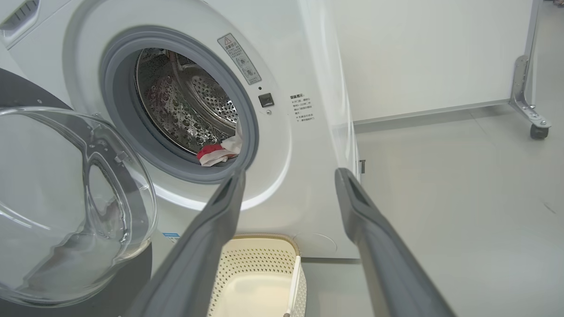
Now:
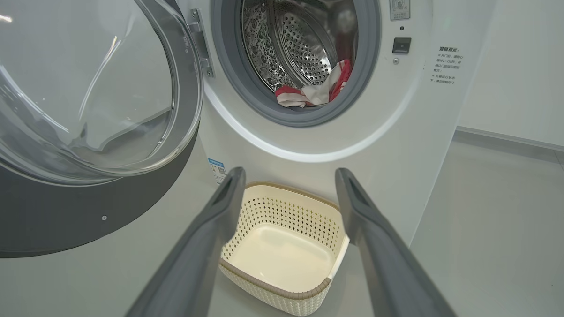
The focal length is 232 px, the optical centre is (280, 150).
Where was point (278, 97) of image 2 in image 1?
[201, 160]
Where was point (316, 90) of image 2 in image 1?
[233, 141]
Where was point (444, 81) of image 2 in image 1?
[306, 119]
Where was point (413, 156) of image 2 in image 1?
[319, 178]
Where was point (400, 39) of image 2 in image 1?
[263, 95]
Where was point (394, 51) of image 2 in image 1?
[263, 106]
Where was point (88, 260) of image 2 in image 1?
out of view
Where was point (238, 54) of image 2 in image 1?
[151, 135]
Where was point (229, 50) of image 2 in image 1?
[140, 136]
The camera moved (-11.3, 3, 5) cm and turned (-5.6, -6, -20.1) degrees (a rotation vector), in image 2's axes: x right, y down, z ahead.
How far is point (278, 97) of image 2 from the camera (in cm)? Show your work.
Same point in image 1: (201, 160)
Lens distortion: small
Without the rotation = (201, 160) rotated by (5.6, 6, 20.1) degrees = (232, 115)
Parallax in x = 232 - 278 = -46 px
Pixels from centre = 232 - 280 = -48 px
Depth = (focal length × move right - pixels from centre × move ahead) / parallax = (232 × (-11.3) - (-48) × 5) / (-46) = (-2621.6 - (-240)) / (-46) = -2381.6 / (-46) = 51.8 cm
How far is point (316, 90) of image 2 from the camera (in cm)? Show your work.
Same point in image 1: (233, 141)
Lens distortion: small
Without the rotation = (233, 141) rotated by (5.6, 6, 20.1) degrees = (267, 107)
Parallax in x = 267 - 316 = -49 px
Pixels from centre = 267 - 280 = -13 px
Depth = (focal length × move right - pixels from centre × move ahead) / parallax = (232 × (-11.3) - (-13) × 5) / (-49) = (-2621.6 - (-65)) / (-49) = -2556.6 / (-49) = 52.2 cm
